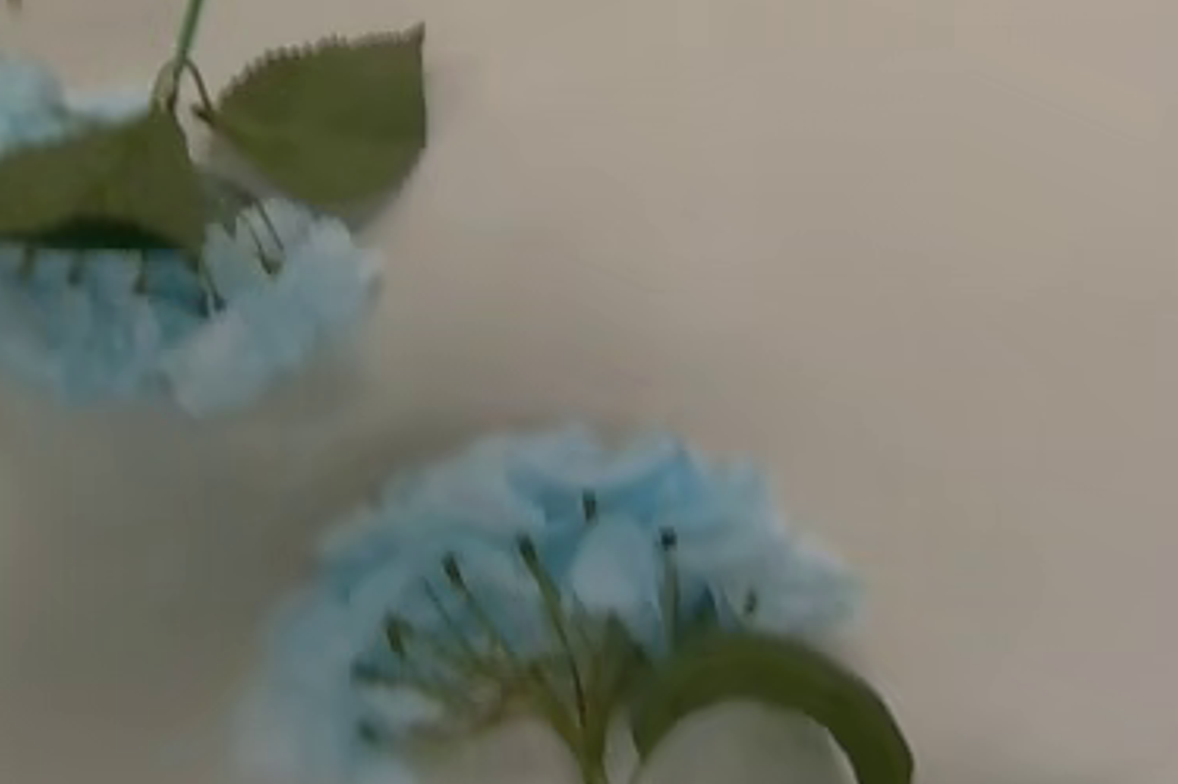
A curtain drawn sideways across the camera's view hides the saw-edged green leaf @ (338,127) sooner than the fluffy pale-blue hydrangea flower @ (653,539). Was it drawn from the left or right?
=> left
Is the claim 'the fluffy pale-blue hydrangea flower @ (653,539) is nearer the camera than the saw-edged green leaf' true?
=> yes
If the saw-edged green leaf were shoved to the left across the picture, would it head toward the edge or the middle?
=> the edge
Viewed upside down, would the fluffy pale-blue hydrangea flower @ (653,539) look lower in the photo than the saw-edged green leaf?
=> no
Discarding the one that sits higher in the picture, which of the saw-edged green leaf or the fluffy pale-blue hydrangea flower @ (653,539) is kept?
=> the fluffy pale-blue hydrangea flower
